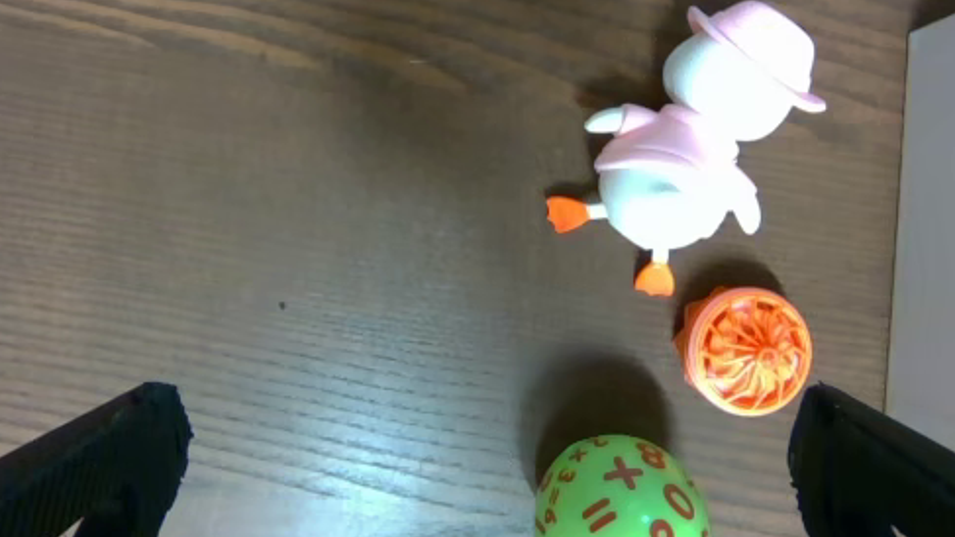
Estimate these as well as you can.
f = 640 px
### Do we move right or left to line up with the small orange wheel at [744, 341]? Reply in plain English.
To grasp the small orange wheel at [744, 341], the jaws have to slide right.

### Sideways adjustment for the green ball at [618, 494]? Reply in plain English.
The left/right gap between the gripper fingers and the green ball at [618, 494] measures 50 mm right.

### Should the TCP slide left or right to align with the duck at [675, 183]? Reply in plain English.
Compared with the jaws, the duck at [675, 183] is off to the right.

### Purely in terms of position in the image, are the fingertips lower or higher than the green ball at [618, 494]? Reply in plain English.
In the image, the fingertips appear higher than the green ball at [618, 494].

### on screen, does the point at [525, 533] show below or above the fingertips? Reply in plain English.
In the 2D image, the point at [525, 533] is below the fingertips.

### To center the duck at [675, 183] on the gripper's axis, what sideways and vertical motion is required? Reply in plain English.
Aligning the claw with the duck at [675, 183] in the gripper frame takes 73 mm right and 27 mm down.

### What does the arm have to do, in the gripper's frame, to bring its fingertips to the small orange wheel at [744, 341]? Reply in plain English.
Measured from the fingertips in the gripper frame, the small orange wheel at [744, 341] lies 109 mm right, 95 mm down and 134 mm forward.

